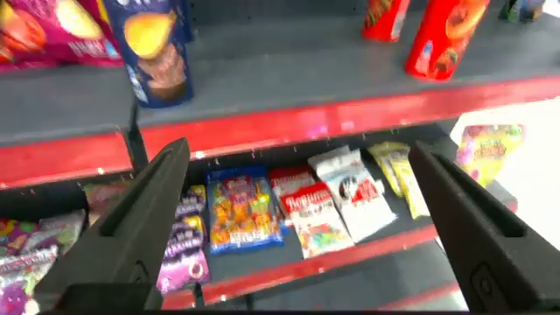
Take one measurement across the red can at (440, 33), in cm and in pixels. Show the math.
Physical size ≈ 6.5 cm
Edge pixels: (421, 23), (466, 46)
Size in the image = √((466 - 421)² + (46 - 23)²) = 51 px
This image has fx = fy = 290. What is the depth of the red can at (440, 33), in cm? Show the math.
Distance from the camera = focal length × physical size / size in the image = 290 × 6.5 / 51 = 37.0 cm
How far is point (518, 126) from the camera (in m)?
0.725
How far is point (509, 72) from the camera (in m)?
0.404
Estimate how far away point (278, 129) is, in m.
0.335
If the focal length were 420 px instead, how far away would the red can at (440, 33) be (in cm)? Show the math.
Distance from the camera = focal length × physical size / size in the image = 420 × 6.5 / 51 = 53.5 cm
